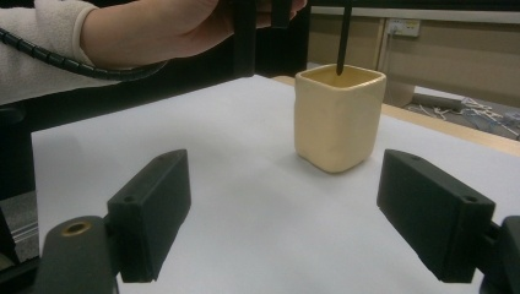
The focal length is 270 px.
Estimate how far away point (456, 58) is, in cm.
131.5
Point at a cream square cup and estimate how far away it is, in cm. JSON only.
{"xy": [339, 102], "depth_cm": 27.3}
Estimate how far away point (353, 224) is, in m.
0.257
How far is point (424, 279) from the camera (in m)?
0.205
